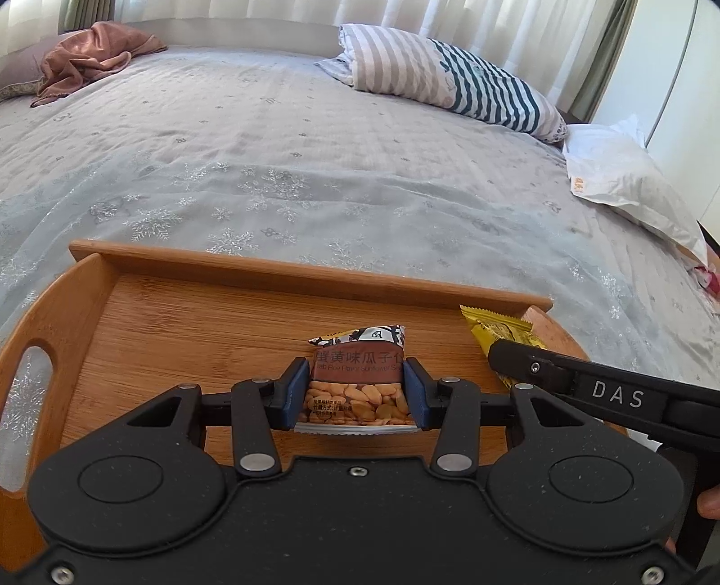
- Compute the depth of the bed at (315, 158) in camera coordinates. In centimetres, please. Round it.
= 39
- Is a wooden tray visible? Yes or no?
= yes
